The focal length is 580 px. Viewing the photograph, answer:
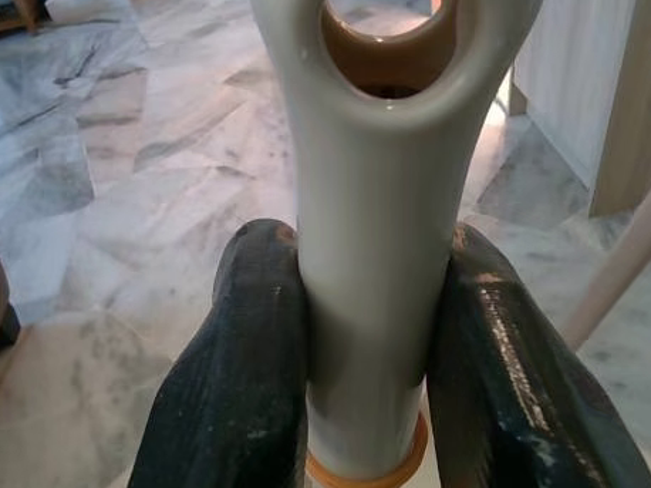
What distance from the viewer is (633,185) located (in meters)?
0.996

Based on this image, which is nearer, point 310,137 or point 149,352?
point 310,137

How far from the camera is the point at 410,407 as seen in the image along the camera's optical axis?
9.8 cm

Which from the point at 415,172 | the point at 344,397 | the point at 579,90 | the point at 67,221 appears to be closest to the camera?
the point at 415,172

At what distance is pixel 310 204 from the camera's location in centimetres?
7.1

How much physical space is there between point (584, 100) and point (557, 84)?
0.094 meters

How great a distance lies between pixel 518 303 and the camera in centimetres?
8.3

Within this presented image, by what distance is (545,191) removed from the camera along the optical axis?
3.646 feet

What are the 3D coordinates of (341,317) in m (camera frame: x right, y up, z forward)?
(0.002, -0.010, 0.077)

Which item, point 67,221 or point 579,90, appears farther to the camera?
point 67,221

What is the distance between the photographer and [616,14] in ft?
2.709

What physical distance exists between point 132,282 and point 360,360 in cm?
110.2

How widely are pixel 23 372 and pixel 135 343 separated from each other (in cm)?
20.0

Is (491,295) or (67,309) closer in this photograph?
(491,295)

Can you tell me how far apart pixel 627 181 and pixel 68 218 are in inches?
44.96

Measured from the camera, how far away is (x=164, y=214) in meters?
1.253

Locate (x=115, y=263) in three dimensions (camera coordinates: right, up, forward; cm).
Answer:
(-42.4, -3.9, 116.1)

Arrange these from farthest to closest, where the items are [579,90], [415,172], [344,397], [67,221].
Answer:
[67,221], [579,90], [344,397], [415,172]

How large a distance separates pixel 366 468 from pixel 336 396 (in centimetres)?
2.2

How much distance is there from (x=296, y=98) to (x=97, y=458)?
930mm

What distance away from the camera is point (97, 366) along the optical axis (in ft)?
3.226

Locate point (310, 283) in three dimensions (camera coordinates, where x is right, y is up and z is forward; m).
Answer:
(-0.002, -0.005, 0.077)

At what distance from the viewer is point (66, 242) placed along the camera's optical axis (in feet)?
4.053
